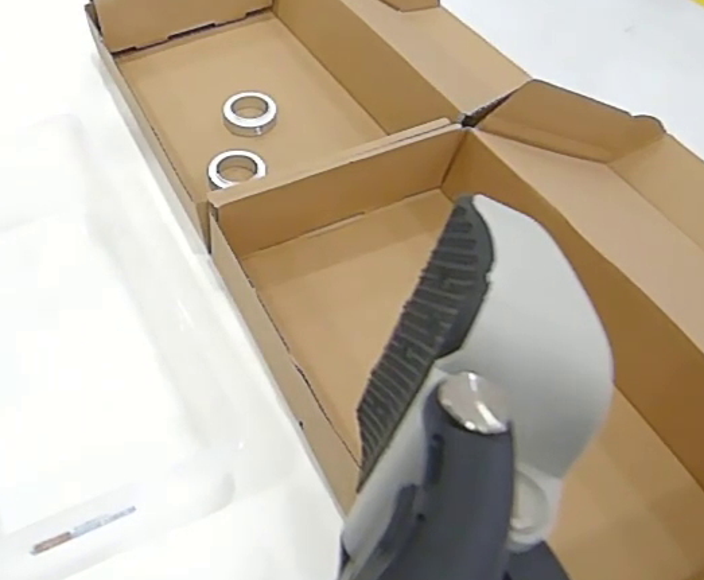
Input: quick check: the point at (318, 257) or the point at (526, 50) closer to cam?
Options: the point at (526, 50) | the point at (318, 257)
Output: the point at (318, 257)
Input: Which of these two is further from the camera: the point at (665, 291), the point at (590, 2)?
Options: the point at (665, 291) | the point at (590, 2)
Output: the point at (590, 2)
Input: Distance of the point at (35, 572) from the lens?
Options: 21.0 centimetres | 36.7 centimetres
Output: 36.7 centimetres
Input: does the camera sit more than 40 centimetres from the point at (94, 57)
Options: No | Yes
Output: Yes
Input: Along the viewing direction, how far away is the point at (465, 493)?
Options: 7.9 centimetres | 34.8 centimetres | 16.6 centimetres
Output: 7.9 centimetres
